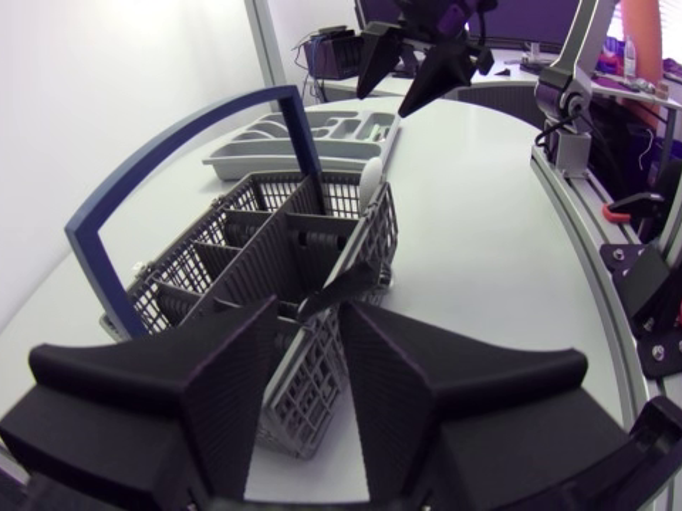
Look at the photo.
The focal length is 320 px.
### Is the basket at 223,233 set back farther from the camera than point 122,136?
No

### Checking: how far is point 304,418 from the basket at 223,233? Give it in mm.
180mm

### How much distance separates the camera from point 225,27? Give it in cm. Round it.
96cm

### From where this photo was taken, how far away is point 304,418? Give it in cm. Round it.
18cm

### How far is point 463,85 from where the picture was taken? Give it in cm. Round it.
27cm

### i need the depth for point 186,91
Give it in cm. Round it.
84cm

